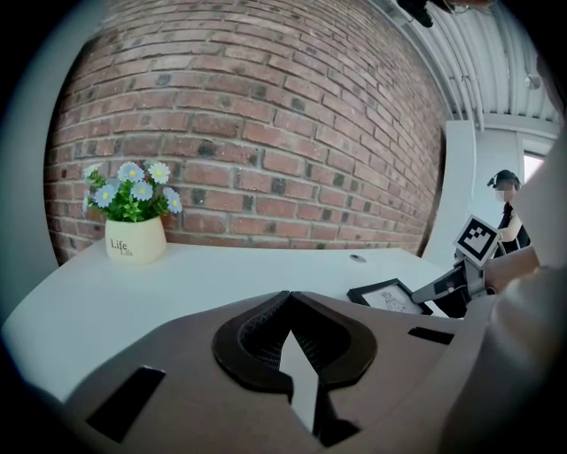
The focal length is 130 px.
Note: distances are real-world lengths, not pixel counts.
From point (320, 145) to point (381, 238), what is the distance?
52.8 cm

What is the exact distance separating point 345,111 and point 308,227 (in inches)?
15.84

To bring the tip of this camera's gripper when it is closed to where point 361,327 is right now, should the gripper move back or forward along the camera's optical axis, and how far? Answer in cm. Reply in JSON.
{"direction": "back", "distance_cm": 5.7}

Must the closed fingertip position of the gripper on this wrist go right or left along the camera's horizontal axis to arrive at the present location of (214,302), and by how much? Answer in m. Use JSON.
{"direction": "left", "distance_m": 0.111}

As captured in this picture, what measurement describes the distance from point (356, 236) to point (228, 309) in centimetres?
54.3

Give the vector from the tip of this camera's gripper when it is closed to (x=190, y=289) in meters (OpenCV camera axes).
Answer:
(-0.156, 0.046, 0.065)

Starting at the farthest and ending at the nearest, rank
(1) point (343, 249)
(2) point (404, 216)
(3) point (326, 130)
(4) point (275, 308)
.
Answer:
(2) point (404, 216), (1) point (343, 249), (3) point (326, 130), (4) point (275, 308)

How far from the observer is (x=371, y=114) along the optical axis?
0.366 meters

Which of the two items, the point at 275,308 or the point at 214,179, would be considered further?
the point at 214,179

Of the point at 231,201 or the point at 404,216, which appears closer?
the point at 231,201

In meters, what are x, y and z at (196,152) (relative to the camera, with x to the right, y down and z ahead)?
(-0.205, -0.170, 0.253)

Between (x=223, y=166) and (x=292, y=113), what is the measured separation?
8.94 inches

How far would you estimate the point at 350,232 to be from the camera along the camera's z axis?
49.1 centimetres

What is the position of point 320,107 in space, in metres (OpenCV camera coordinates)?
(0.099, -0.343, 0.309)

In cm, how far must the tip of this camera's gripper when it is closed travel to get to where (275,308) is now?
2.9

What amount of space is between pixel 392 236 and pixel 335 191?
0.497 metres

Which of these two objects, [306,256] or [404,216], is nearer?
[306,256]

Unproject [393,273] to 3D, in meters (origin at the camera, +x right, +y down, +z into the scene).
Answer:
(0.335, 0.146, 0.340)

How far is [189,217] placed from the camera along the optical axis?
0.951ft

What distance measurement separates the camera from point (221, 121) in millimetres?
249

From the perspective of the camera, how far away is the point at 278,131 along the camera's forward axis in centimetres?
29.9

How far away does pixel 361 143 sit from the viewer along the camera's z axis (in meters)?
0.388

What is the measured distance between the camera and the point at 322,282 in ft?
0.871

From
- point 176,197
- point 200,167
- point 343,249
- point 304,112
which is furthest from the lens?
point 343,249

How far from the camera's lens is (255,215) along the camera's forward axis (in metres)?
0.349

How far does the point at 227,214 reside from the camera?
1.055 ft

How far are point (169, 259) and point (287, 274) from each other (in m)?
0.246
